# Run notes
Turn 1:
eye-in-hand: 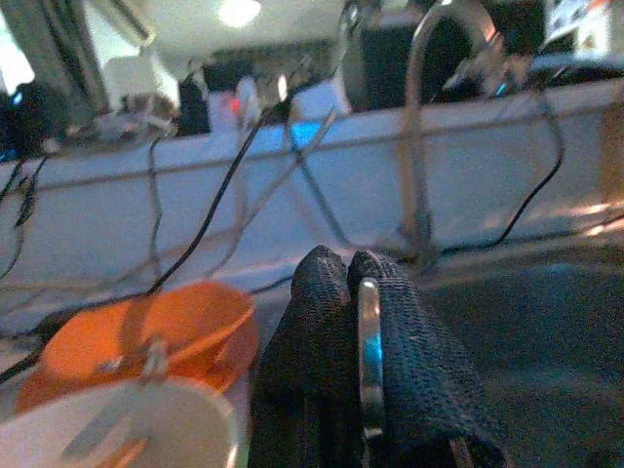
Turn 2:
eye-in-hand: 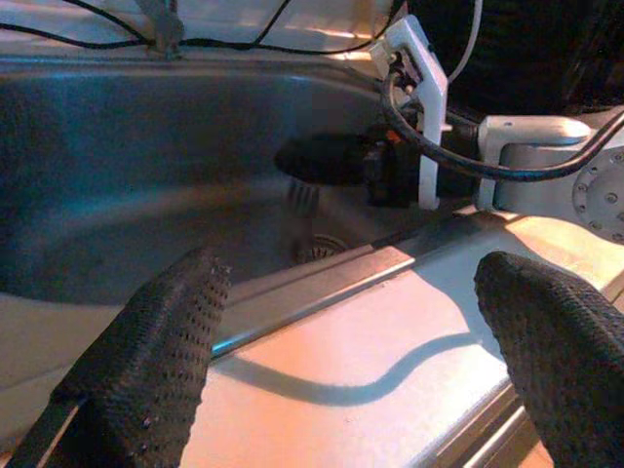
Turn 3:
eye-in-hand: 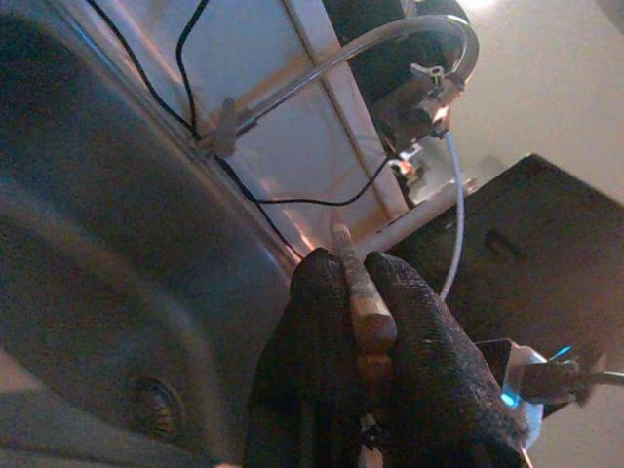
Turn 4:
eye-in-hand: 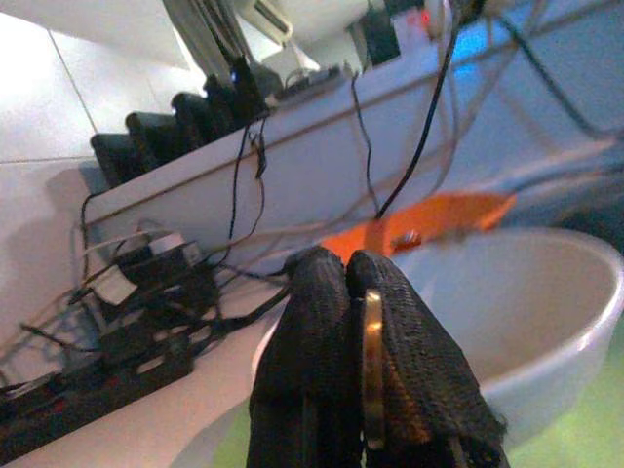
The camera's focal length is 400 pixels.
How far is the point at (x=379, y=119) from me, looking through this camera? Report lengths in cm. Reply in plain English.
The distance between the lens and the point at (x=379, y=119) is 53.6 cm.
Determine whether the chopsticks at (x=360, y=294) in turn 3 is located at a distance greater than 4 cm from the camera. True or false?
true
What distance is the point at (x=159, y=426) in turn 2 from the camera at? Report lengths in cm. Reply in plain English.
From where the picture was taken, the point at (x=159, y=426) in turn 2 is about 6.4 cm away.
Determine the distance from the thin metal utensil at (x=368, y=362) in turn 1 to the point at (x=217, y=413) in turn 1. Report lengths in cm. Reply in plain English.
The thin metal utensil at (x=368, y=362) in turn 1 and the point at (x=217, y=413) in turn 1 are 18.0 cm apart.
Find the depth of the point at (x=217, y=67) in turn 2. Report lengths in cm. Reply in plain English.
The depth of the point at (x=217, y=67) in turn 2 is 47.6 cm.
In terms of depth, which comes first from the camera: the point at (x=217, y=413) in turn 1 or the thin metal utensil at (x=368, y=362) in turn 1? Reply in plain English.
Between the thin metal utensil at (x=368, y=362) in turn 1 and the point at (x=217, y=413) in turn 1, the nearer to the camera turns out to be the thin metal utensil at (x=368, y=362) in turn 1.
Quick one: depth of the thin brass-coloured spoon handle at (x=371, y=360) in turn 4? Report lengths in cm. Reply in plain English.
The distance from the camera to the thin brass-coloured spoon handle at (x=371, y=360) in turn 4 is 6.0 cm.
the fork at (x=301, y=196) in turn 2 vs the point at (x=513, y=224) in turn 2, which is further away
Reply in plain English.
Ranking the fork at (x=301, y=196) in turn 2 and the point at (x=513, y=224) in turn 2 by depth, the farther comes out as the fork at (x=301, y=196) in turn 2.
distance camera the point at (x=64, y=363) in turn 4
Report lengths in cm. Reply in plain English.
The picture puts the point at (x=64, y=363) in turn 4 at a depth of 57.5 cm.
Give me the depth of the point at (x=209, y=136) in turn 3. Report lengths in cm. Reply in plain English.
The picture puts the point at (x=209, y=136) in turn 3 at a depth of 47.2 cm.
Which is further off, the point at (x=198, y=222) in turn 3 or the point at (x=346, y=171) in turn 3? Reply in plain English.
Depth comparison of the point at (x=198, y=222) in turn 3 and the point at (x=346, y=171) in turn 3: the farther is the point at (x=346, y=171) in turn 3.
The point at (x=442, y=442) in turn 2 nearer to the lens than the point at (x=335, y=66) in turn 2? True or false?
true
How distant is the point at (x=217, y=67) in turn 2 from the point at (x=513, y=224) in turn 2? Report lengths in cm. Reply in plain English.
The distance of the point at (x=513, y=224) in turn 2 from the point at (x=217, y=67) in turn 2 is about 38.3 cm.
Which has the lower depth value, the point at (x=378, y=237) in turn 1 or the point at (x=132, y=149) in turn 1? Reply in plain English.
Of the point at (x=378, y=237) in turn 1 and the point at (x=132, y=149) in turn 1, the lower depth value goes to the point at (x=132, y=149) in turn 1.
